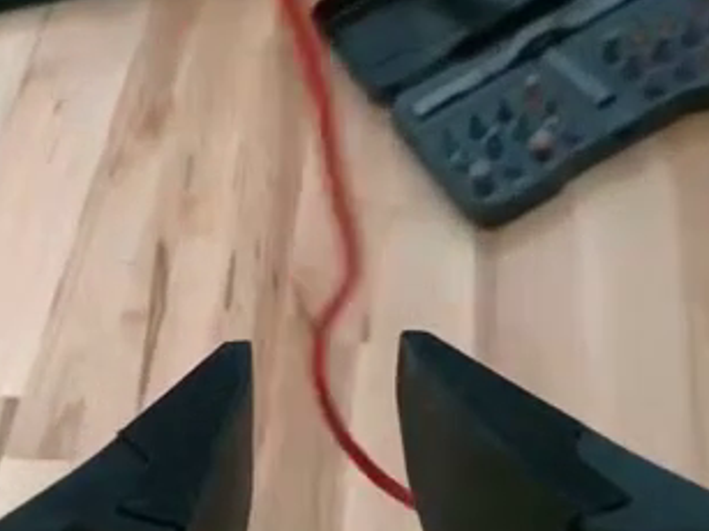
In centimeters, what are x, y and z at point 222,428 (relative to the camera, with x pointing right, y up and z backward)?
(-1.3, -1.6, -7.5)

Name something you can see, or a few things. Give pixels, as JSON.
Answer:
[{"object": "red strand", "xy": [338, 188]}]

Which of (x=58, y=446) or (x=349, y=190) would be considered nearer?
(x=58, y=446)

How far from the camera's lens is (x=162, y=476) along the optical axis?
6.4cm

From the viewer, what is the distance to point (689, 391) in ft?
0.975

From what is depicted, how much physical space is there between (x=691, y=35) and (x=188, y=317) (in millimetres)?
272

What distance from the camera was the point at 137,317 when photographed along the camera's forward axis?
0.375m

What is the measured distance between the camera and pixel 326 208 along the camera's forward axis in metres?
0.383

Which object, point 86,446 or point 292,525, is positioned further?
point 86,446

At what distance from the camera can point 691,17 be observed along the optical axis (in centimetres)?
36.7

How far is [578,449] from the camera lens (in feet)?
0.245

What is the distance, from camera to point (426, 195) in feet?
1.223

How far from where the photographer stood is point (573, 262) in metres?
0.336

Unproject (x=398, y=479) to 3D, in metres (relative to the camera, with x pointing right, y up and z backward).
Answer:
(0.016, -0.084, -0.303)

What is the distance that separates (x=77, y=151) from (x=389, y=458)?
0.282 meters

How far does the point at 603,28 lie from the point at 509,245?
0.397ft

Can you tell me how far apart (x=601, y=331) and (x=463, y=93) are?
134mm

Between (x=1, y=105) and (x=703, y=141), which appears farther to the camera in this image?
(x=1, y=105)
